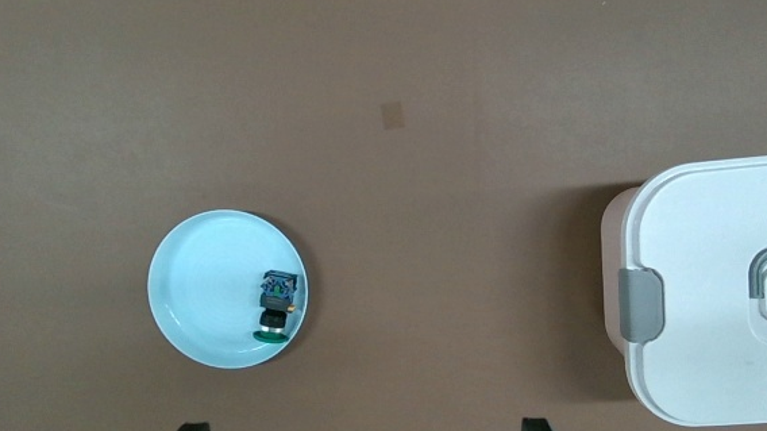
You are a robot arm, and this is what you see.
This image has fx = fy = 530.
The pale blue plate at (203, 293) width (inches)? Approx. 7.3 inches
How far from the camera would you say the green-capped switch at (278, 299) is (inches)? Approx. 23.0 inches
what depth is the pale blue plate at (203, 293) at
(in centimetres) Approx. 61.3 centimetres
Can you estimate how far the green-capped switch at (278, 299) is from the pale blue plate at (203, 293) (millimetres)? Approx. 100 millimetres
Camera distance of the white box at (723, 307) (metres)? Approx. 0.454 metres
